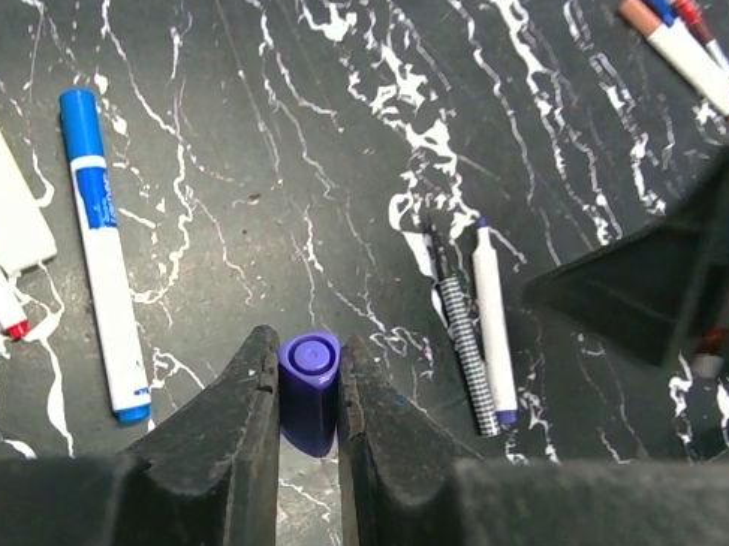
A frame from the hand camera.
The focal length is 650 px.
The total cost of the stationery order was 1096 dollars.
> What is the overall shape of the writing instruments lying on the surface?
Long and slender
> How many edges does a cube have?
Twelve edges
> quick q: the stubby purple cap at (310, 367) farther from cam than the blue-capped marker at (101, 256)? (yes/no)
No.
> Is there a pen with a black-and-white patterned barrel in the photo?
Yes, a pen with a black-and-white patterned barrel is visible.
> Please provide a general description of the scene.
A dark gripper holds a purple-ended object above a black surface with white marble-like veining. Several markers and pens lie on the surface, including a white and blue marker on the left. A dark, blurred object intrudes from the right side.
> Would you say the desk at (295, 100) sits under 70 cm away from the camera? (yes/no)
Yes.
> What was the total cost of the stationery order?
1096 dollars
